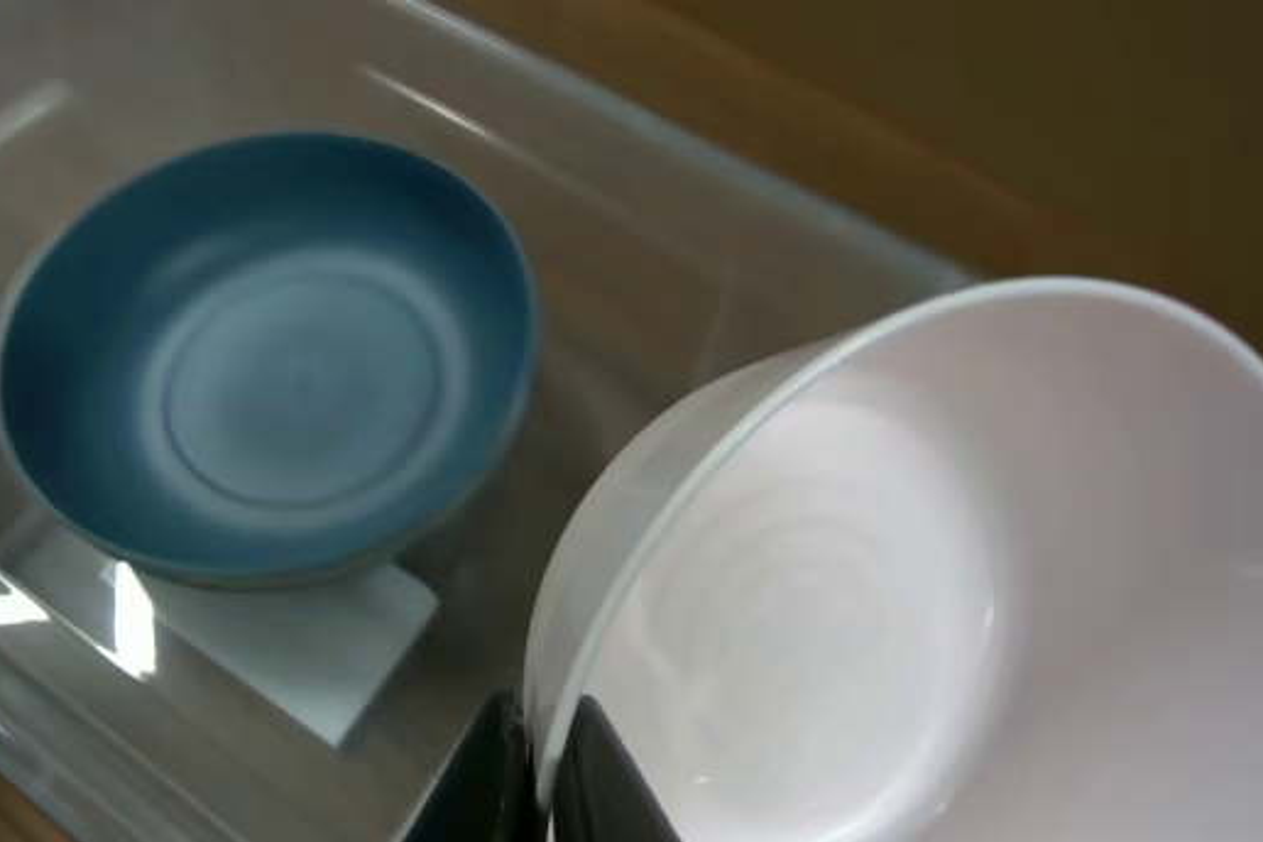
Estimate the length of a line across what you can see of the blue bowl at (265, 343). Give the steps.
Real size ≈ 19.4 cm
Edges: (67, 518), (479, 194)
Apparent size = √((479 - 67)² + (518 - 194)²) = 524 px
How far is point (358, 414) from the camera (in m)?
0.34
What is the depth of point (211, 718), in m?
0.30
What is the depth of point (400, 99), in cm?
46.5
